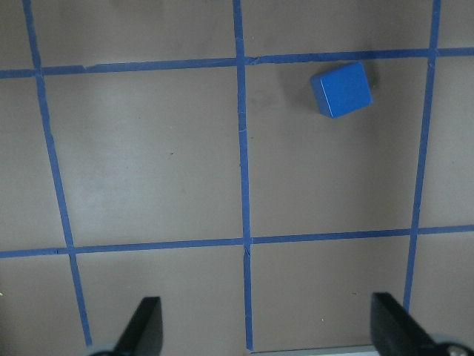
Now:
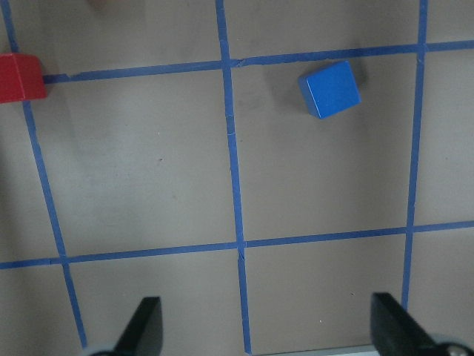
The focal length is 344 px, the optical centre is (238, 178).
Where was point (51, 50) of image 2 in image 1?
[68, 41]
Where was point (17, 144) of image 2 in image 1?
[30, 134]
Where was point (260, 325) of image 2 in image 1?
[263, 322]
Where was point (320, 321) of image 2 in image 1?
[322, 320]
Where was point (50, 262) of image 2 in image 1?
[57, 252]
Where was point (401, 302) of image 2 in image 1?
[402, 303]
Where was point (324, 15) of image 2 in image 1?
[338, 17]
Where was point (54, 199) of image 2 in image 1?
[64, 189]
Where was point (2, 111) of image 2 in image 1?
[17, 100]
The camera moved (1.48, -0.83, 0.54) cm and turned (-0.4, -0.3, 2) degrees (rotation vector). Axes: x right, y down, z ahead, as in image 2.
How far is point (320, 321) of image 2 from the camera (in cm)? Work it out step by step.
In image 1: (322, 320)
Lens distortion: small
Without the rotation = (322, 320) rotated by (0.4, 0.3, -2) degrees = (329, 314)
Parallax in x = 329 - 320 = 9 px, too small to triangulate
Depth ≈ 52.2 cm
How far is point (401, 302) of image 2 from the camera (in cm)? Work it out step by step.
In image 1: (402, 303)
Lens distortion: small
Without the rotation = (402, 303) rotated by (0.4, 0.3, -2) degrees = (408, 295)
Parallax in x = 408 - 401 = 7 px, too small to triangulate
Depth ≈ 51.6 cm
